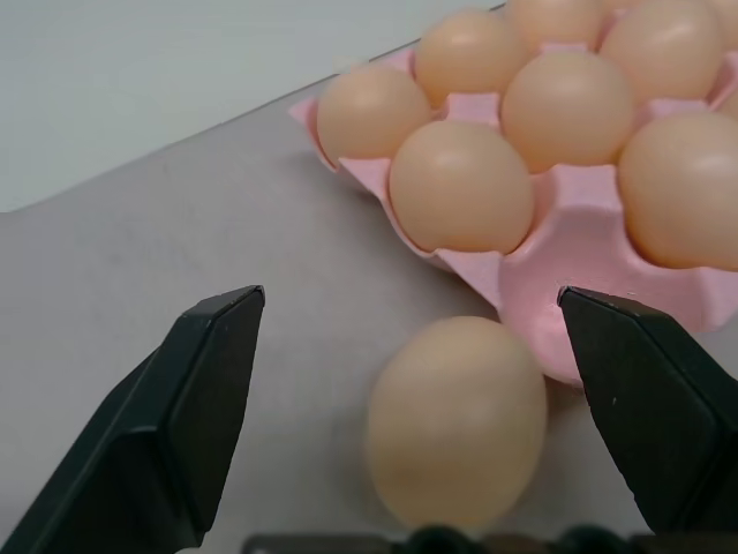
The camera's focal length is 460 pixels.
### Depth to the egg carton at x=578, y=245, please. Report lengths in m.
Looks like 0.122 m.

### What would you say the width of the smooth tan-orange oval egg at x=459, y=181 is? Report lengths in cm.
That'd be about 3.8 cm.

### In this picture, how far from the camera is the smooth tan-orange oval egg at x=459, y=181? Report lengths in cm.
Looks like 11.2 cm.

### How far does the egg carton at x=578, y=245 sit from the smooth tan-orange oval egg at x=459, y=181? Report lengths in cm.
They're about 3.9 cm apart.

